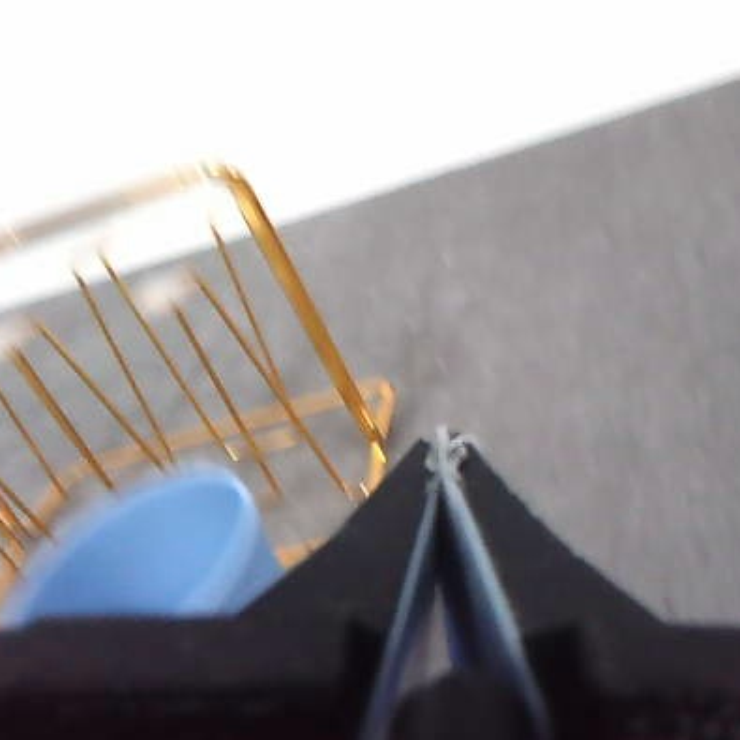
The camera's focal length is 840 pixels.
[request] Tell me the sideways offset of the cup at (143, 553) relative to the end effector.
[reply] 0.111 m left
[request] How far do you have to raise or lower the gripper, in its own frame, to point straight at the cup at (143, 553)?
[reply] 0.126 m down
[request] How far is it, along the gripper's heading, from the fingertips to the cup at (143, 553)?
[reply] 0.148 m
